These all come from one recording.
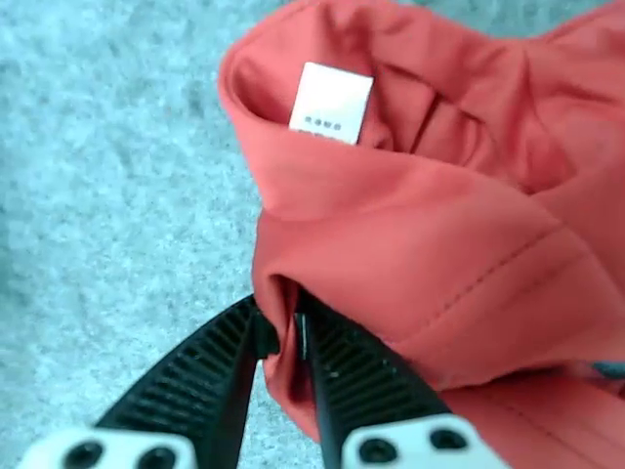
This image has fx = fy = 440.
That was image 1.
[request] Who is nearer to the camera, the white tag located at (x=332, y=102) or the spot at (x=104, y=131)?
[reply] The white tag located at (x=332, y=102).
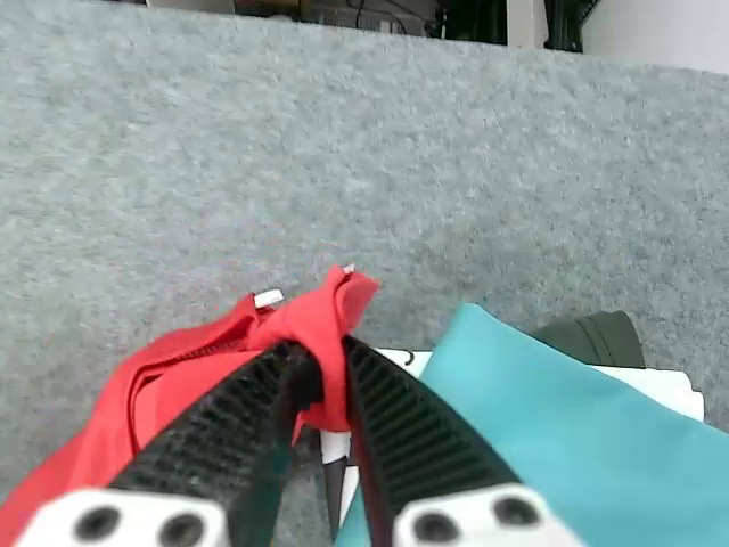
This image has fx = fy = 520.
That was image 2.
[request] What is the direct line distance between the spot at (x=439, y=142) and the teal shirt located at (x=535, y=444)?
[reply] ~17.8 centimeters.
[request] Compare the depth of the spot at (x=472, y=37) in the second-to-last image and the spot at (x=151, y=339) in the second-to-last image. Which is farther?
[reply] The spot at (x=151, y=339) in the second-to-last image.
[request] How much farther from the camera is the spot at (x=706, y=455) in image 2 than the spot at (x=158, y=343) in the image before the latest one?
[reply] 7.0 centimeters.
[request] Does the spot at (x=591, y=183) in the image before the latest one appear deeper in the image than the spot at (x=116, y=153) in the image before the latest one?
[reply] No.
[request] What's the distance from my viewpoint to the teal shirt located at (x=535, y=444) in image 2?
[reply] ~23.7 centimeters.
